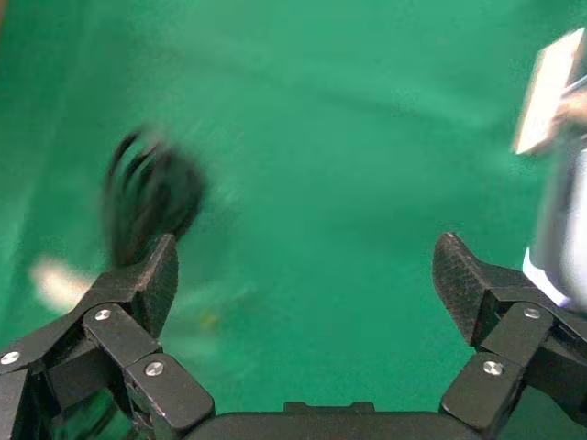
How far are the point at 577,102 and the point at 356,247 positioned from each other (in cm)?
17.0

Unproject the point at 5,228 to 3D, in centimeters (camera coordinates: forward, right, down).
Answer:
(28.4, -21.1, 0.6)

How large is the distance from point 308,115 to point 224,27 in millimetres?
86

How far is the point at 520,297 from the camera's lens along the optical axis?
0.11 m

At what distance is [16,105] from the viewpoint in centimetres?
28.3

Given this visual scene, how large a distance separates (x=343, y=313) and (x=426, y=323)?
5.4 centimetres

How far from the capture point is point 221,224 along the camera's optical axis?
0.886ft

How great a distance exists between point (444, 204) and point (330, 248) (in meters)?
0.08

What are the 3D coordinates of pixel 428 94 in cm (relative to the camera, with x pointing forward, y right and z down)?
(26.6, 8.9, -8.3)

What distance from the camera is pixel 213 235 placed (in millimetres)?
270

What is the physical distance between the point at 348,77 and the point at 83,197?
0.20m

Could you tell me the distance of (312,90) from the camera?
27.1 centimetres

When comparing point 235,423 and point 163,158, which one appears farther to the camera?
point 163,158

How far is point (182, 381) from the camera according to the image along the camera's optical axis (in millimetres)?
82

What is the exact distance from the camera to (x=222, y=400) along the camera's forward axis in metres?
0.27

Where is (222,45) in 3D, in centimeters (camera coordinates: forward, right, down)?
(27.5, -4.9, -12.1)

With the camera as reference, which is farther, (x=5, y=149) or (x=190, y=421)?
(x=5, y=149)

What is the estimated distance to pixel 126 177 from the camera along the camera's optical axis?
275 millimetres

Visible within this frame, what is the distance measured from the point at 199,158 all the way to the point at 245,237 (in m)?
0.06

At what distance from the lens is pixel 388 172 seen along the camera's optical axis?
266mm

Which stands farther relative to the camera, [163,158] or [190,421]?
[163,158]
